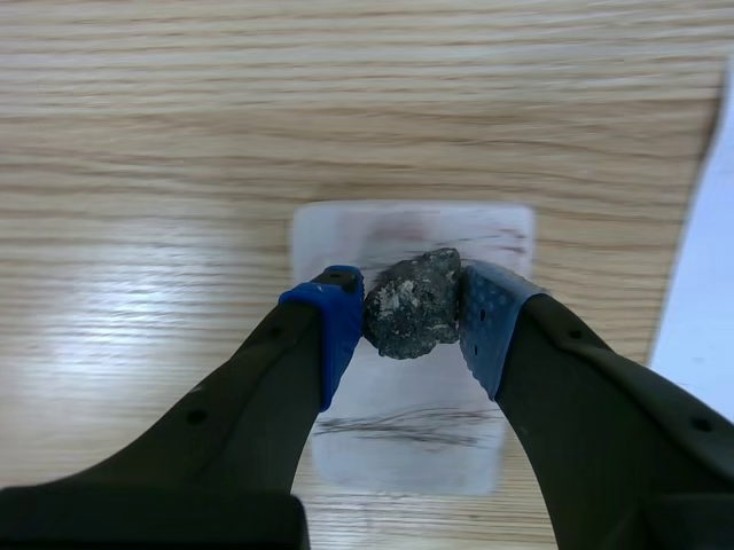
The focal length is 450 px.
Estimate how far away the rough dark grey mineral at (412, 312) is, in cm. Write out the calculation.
Real size ≈ 3.0 cm
Edge pixels: (412, 259), (412, 358)
Apparent size = 358 - 259 = 99 px
Depth = focal length × real size / apparent size = 450 × 3.0 / 99 = 13.6 cm
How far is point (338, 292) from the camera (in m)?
0.117
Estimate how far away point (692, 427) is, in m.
0.068
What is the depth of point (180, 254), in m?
0.139
